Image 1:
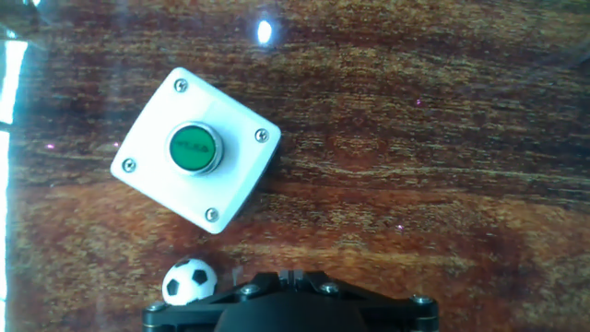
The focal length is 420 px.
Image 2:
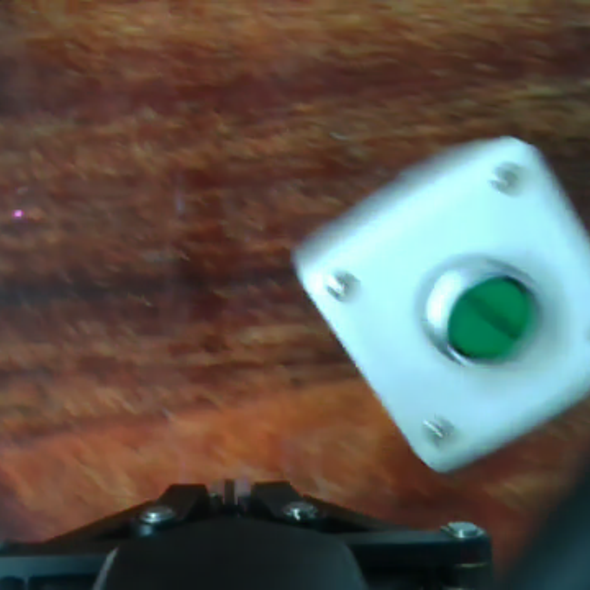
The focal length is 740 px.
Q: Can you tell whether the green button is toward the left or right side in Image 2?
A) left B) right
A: B) right
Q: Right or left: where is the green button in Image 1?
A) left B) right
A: A) left
